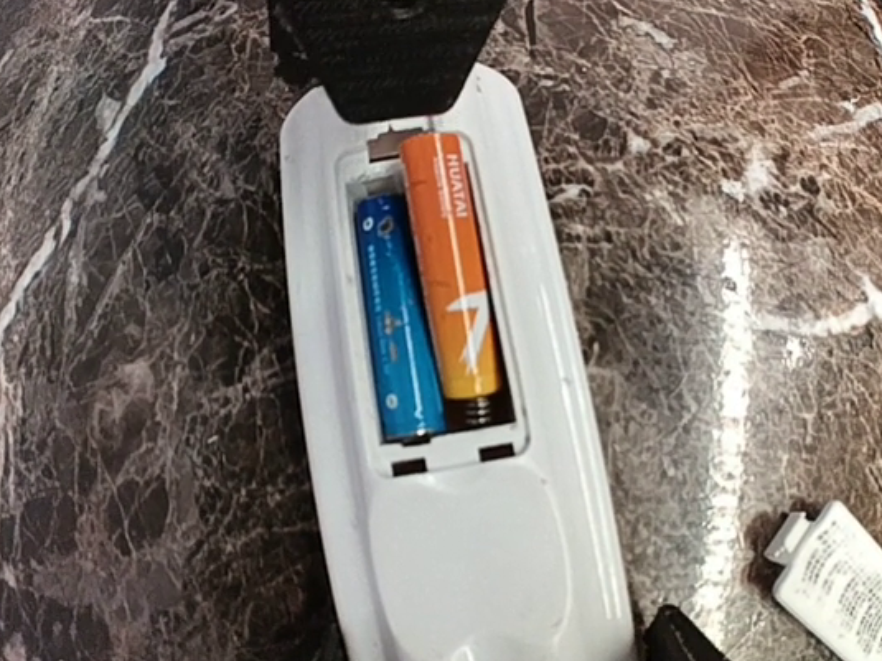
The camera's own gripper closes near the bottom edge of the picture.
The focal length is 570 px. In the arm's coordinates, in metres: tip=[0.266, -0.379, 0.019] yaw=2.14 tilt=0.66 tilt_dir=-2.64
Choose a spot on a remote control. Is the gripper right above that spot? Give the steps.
Remote control: at (472, 604)
Going straight down, the gripper lands at: (502, 640)
Gap right in the image ≈ -0.005 m
Gap up in the image ≈ 0.010 m
Image right, in the arm's axes = (cos(yaw), sin(yaw)) = (cos(2.14), sin(2.14)) = (-0.539, 0.842)
Image up, in the arm's axes = (-sin(yaw), cos(yaw)) = (-0.842, -0.539)
Move = gap right × image right + gap up × image up = -0.005 × (-0.539, 0.842) + 0.010 × (-0.842, -0.539) = (-0.006, -0.010) m
Target = tip + move = (0.266, -0.379) + (-0.006, -0.010) = (0.260, -0.389) m
Length of the move = √((-0.006)² + (-0.010)²) = 0.012 m
Lined up (within 0.02 m)? 0.012 < 0.02, so yes
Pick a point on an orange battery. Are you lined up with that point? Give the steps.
Orange battery: at (457, 272)
Going straight down, the gripper lands at: (502, 640)
Gap right in the image ≈ -0.008 m
Gap up in the image ≈ 0.061 m
Image right, in the arm's axes = (cos(yaw), sin(yaw)) = (cos(2.14), sin(2.14)) = (-0.539, 0.842)
Image up, in the arm's axes = (-sin(yaw), cos(yaw)) = (-0.842, -0.539)
Move = gap right × image right + gap up × image up = -0.008 × (-0.539, 0.842) + 0.061 × (-0.842, -0.539) = (-0.047, -0.040) m
Target = tip + move = (0.266, -0.379) + (-0.047, -0.040) = (0.219, -0.419) m
Length of the move = √((-0.047)² + (-0.040)²) = 0.062 m
Lined up (within 0.02 m)? 0.062 ≥ 0.02, so no
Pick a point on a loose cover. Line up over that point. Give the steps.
Loose cover: at (853, 597)
Going straight down, the gripper lands at: (502, 640)
Gap right in the image ≈ 0.075 m
Gap up in the image ≈ -0.002 m
Image right, in the arm's axes = (cos(yaw), sin(yaw)) = (cos(2.14), sin(2.14)) = (-0.539, 0.842)
Image up, in the arm's axes = (-sin(yaw), cos(yaw)) = (-0.842, -0.539)
Move = gap right × image right + gap up × image up = 0.075 × (-0.539, 0.842) + (-0.002) × (-0.842, -0.539) = (-0.039, 0.064) m
Target = tip + move = (0.266, -0.379) + (-0.039, 0.064) = (0.227, -0.315) m
Length of the move = √((-0.039)² + 0.064²) = 0.075 m
Lined up to begin with (within 0.02 m)? 0.075 ≥ 0.02, so no
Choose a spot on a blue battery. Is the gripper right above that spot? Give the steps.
Blue battery: at (396, 340)
Going straight down, the gripper lands at: (502, 640)
Gap right in the image ≈ -0.017 m
Gap up in the image ≈ 0.051 m
Image right, in the arm's axes = (cos(yaw), sin(yaw)) = (cos(2.14), sin(2.14)) = (-0.539, 0.842)
Image up, in the arm's axes = (-sin(yaw), cos(yaw)) = (-0.842, -0.539)
Move = gap right × image right + gap up × image up = -0.017 × (-0.539, 0.842) + 0.051 × (-0.842, -0.539) = (-0.034, -0.042) m
Target = tip + move = (0.266, -0.379) + (-0.034, -0.042) = (0.232, -0.421) m
Length of the move = √((-0.034)² + (-0.042)²) = 0.054 m
Lined up (within 0.02 m)? 0.054 ≥ 0.02, so no
